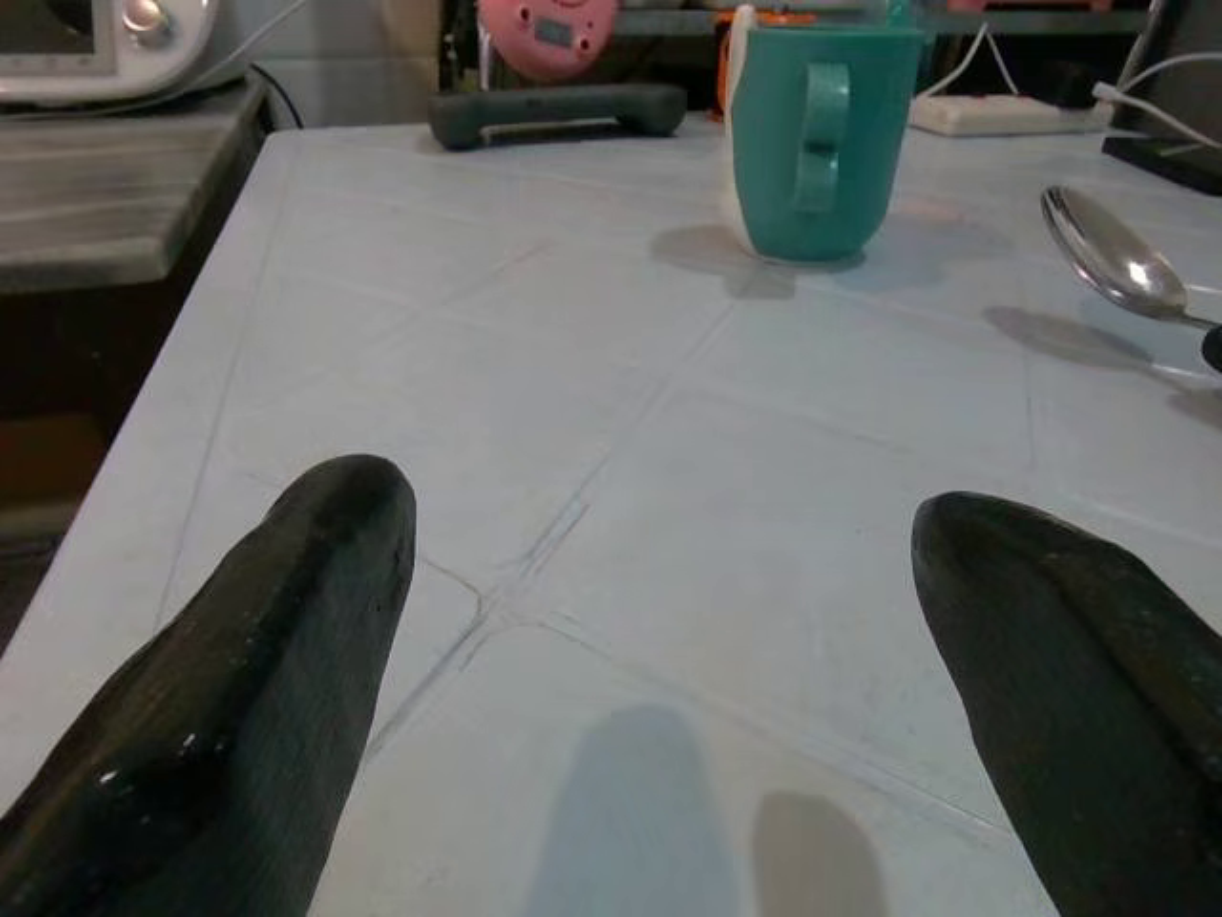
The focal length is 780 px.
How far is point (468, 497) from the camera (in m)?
0.20
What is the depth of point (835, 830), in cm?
12.9
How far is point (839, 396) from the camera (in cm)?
25.4
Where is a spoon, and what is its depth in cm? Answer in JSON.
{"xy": [1110, 256], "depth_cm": 27.3}
